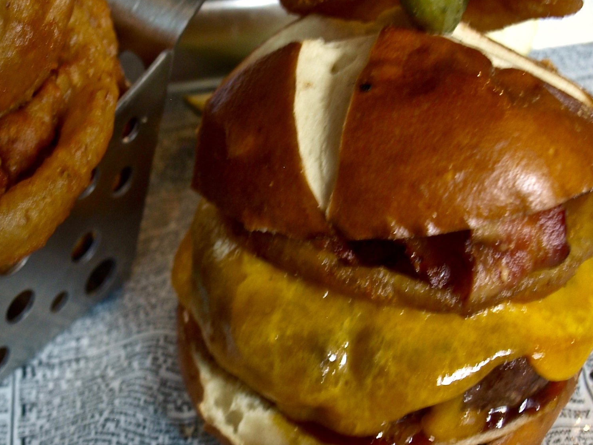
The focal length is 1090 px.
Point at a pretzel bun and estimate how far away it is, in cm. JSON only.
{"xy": [398, 135], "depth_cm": 24.7}
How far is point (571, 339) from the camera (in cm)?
26.7
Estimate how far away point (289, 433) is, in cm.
27.9
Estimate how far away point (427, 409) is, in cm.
26.7
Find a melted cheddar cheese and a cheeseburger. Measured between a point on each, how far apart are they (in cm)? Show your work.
Melted cheddar cheese: pixel (367, 337), depth ~ 26.3 cm
Cheeseburger: pixel (400, 214), depth ~ 24.6 cm
Gap across the image ~ 3.0 cm
Depth gap = 26.3 - 24.6 = 1.7 cm
Total distance = sqrt(gap across the image**2 + depth gap**2) = sqrt(3.0**2 + 1.7**2) = 3.4 cm
